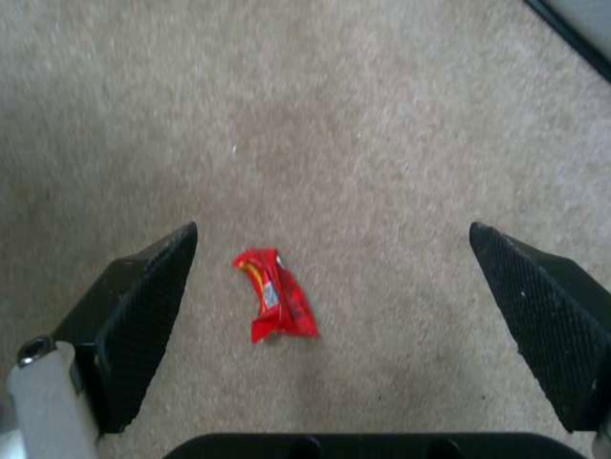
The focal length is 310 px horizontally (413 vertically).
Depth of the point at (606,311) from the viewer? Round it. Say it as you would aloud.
Three inches
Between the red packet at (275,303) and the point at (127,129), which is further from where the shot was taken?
The point at (127,129)
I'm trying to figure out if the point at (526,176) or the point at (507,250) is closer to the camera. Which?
The point at (507,250)
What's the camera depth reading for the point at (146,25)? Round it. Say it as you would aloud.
Twelve inches
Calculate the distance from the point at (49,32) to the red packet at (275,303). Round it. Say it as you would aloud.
Twelve inches
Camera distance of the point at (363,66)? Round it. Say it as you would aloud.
Thirteen inches
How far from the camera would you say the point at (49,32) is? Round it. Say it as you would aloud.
Twelve inches
